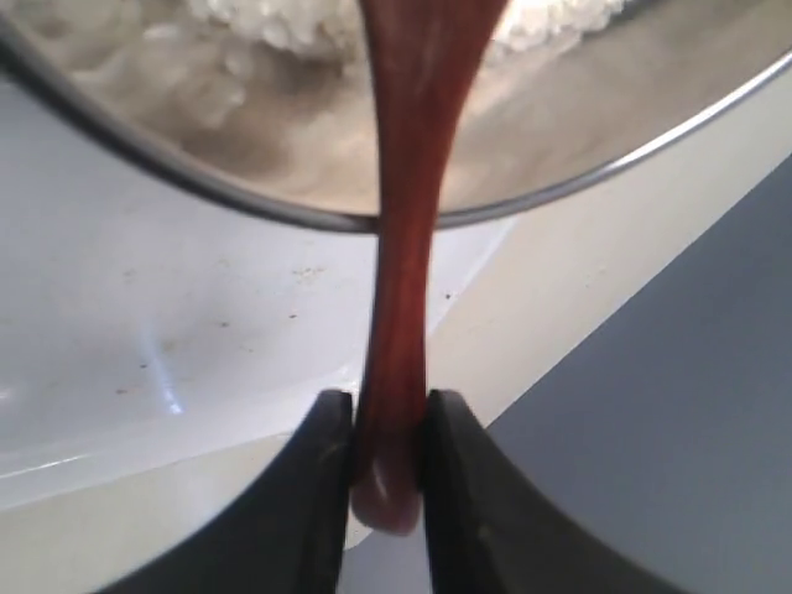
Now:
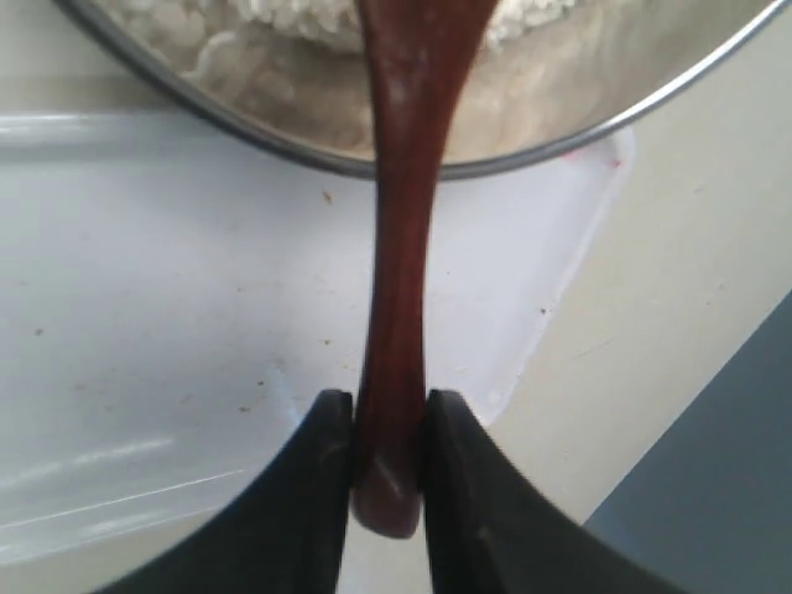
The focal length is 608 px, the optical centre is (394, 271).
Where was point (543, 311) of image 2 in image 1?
[449, 296]
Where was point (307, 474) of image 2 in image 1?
on the gripper
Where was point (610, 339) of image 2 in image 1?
[499, 317]
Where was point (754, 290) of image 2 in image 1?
[627, 276]
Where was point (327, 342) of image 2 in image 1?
[224, 324]
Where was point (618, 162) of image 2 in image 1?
hidden
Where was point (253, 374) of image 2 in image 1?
[136, 357]
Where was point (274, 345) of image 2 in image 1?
[164, 328]
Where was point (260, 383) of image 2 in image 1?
[143, 366]
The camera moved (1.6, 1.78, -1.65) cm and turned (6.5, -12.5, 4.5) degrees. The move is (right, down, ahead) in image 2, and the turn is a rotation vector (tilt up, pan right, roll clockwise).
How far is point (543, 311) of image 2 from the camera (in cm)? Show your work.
Same point in image 1: (449, 296)
Lens distortion: small
With the camera's turn undone = (449, 296) rotated by (-6.5, 12.5, -4.5) degrees = (594, 359)
Shift in x = 594 - 543 = 51 px
Pixels from centre = 594 - 394 = 200 px
Depth = (focal length × move right - pixels from centre × move ahead) / shift = (608 × 1.6 - 200 × (-1.65)) / 51 = (972.8 - (-330)) / 51 = 1302.8 / 51 = 25.5 cm
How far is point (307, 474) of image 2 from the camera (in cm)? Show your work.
Same point in image 1: it moves with the camera, so can't triangulate
Estimated depth ≈ 8.4 cm
